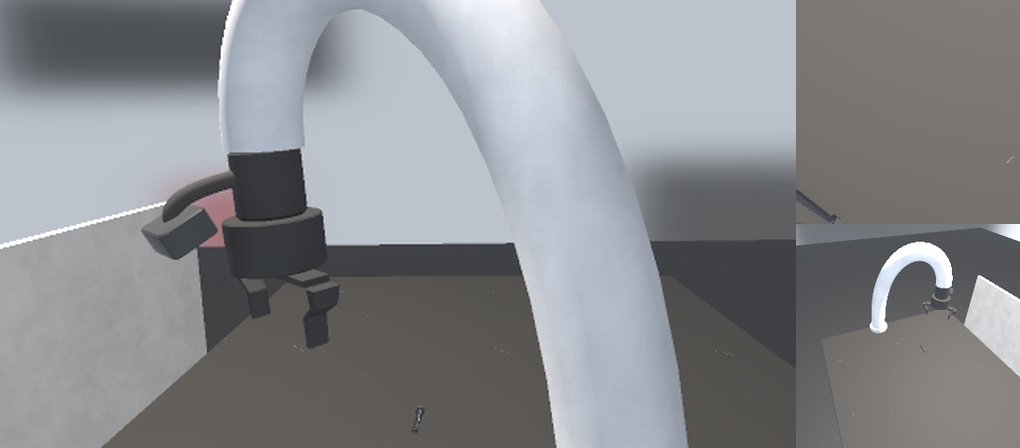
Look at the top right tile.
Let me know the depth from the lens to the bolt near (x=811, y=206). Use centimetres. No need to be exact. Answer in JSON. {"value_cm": 27}
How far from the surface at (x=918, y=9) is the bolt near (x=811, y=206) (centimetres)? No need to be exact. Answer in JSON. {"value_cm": 14}
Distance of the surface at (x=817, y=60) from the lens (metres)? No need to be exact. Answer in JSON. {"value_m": 0.23}
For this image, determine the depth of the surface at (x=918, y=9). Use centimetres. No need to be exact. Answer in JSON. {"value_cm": 22}
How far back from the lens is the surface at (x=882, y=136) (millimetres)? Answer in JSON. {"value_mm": 254}
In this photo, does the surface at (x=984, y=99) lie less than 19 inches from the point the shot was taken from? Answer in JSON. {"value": true}
